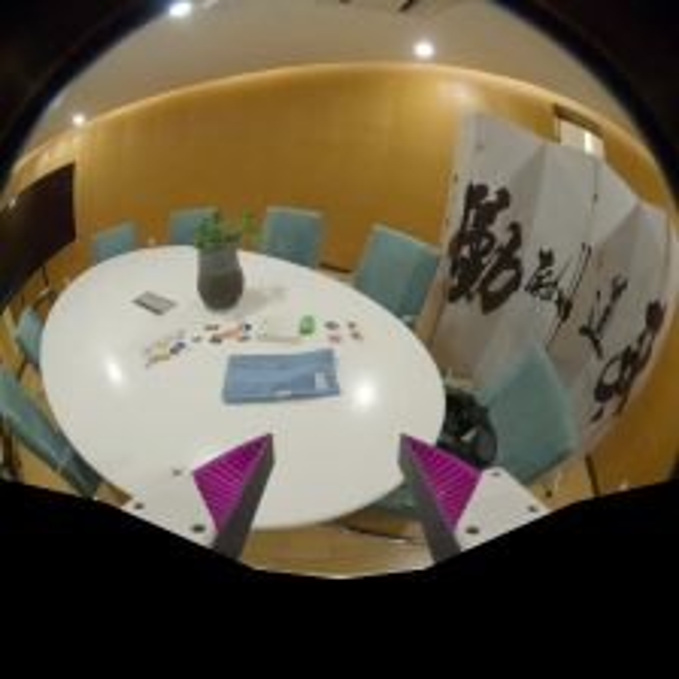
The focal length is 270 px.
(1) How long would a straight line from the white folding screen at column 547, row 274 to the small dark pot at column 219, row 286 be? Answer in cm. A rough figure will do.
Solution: 160 centimetres
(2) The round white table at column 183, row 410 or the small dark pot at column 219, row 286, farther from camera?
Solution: The small dark pot
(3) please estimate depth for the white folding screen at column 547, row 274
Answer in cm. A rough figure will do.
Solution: 107 centimetres
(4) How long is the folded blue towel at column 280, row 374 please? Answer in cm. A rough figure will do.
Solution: 33 centimetres
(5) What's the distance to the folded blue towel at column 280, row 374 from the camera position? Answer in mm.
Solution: 770 millimetres
